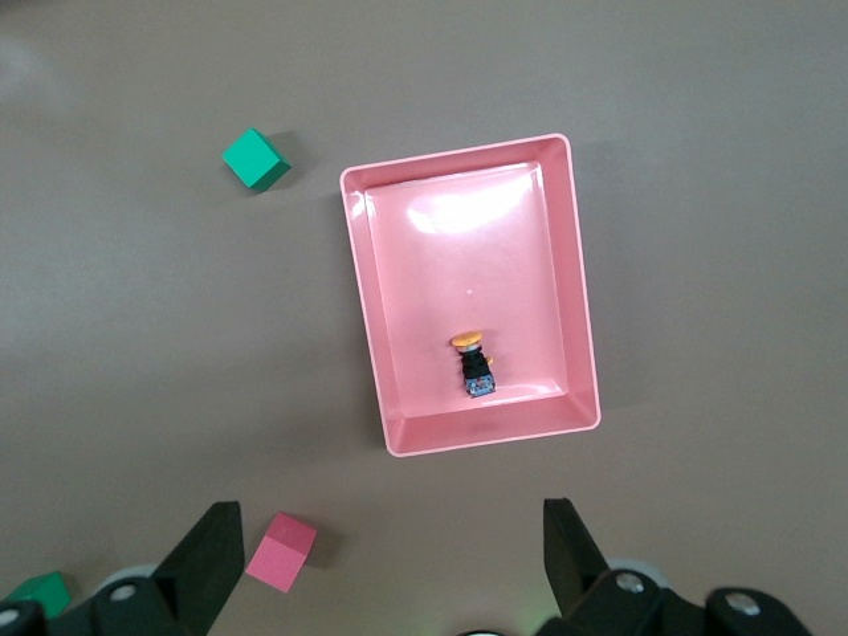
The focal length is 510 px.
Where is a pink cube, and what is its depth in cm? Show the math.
Location: (278, 559)
Edges: (261, 541), (302, 562)
Size in pixels = √((302 - 261)² + (562 - 541)²) = 46 px
Actual size ≈ 5.8 cm
Distance from the camera = focal length × actual size / size in pixels = 510 × 5.8 / 46 = 64.3 cm
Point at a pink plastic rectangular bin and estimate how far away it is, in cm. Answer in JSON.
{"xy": [467, 235], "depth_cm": 63.7}
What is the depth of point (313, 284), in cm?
65.2
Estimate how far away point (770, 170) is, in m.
0.615
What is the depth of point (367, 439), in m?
0.682
